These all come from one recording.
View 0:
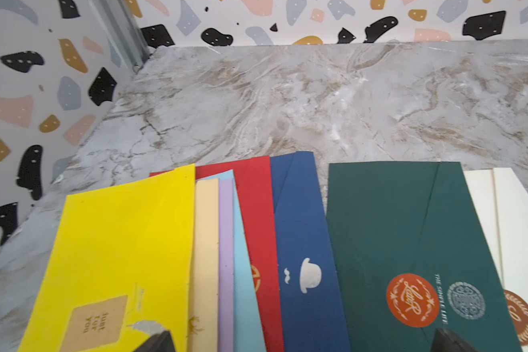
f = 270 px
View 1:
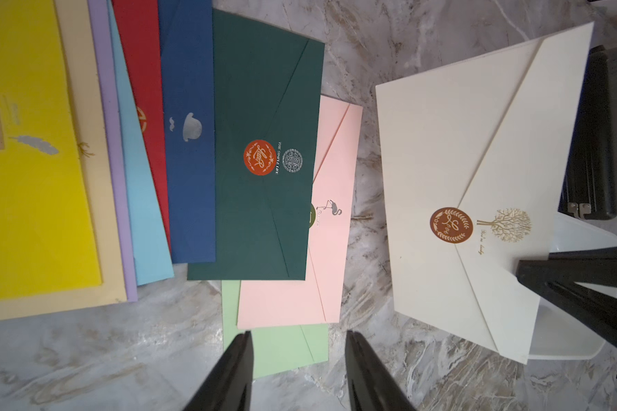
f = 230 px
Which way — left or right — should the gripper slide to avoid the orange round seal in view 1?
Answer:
left
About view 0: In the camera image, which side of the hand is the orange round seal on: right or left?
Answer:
right
